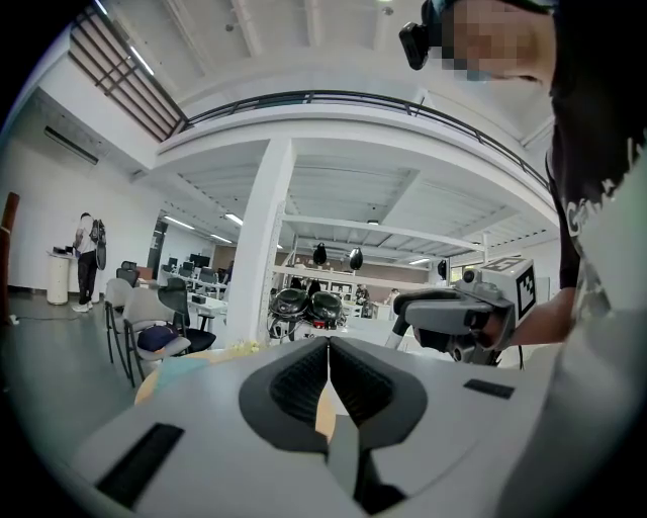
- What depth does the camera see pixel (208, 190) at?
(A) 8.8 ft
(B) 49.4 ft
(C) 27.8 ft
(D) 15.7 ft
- A
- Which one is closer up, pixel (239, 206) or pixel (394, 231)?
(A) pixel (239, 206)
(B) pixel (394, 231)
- B
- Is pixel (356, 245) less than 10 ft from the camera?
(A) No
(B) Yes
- B
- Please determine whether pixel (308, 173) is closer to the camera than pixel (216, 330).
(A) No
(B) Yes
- B
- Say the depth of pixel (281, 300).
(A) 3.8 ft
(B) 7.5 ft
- A
